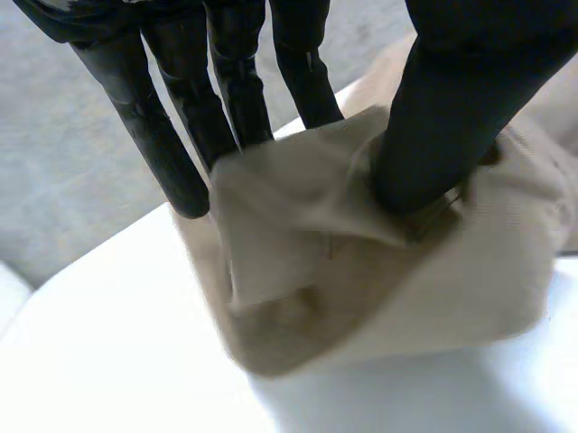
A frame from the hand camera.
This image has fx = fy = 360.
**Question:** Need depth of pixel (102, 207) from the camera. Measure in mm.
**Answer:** 641 millimeters

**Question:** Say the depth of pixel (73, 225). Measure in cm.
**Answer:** 63.6 centimeters

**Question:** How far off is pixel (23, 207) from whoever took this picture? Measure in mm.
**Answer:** 603 millimeters

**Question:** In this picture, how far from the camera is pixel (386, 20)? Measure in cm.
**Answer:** 68.5 centimeters

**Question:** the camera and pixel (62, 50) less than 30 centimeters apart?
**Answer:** Nope

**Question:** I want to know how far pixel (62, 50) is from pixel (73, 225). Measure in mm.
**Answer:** 291 millimeters

